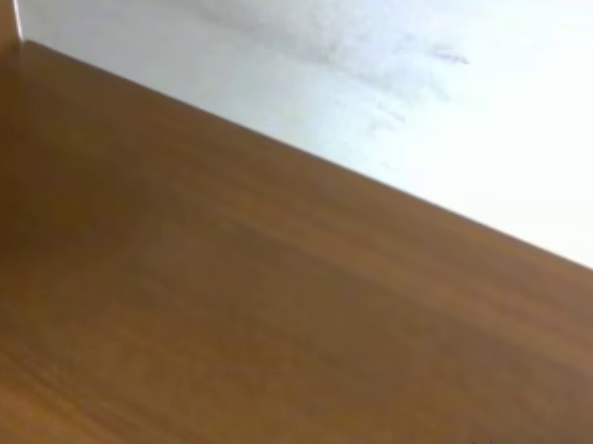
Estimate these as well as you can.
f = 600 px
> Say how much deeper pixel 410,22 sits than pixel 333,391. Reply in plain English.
Compared with pixel 333,391, pixel 410,22 is farther from the lens by 8.0cm.
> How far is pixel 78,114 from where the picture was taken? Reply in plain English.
The z-distance from the camera to pixel 78,114 is 69.9cm.
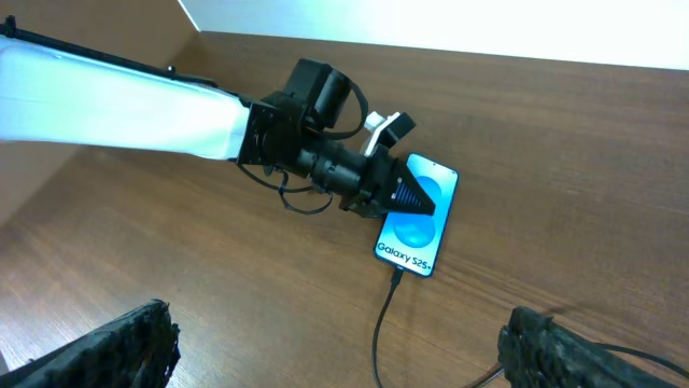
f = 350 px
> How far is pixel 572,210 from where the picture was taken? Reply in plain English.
The z-distance from the camera to pixel 572,210 is 41.7cm.
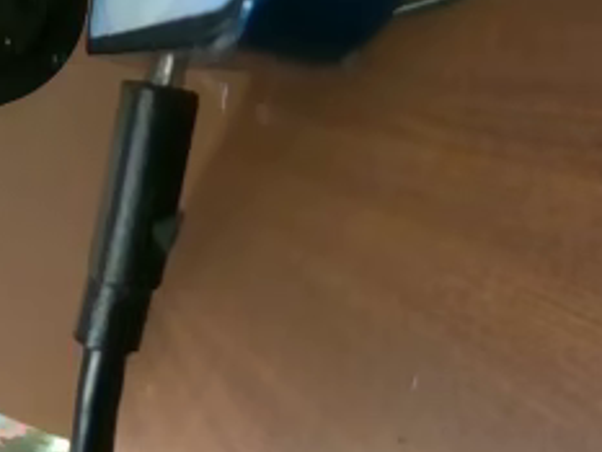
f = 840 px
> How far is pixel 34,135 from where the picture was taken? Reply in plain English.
The z-distance from the camera to pixel 34,135 is 81.5cm.
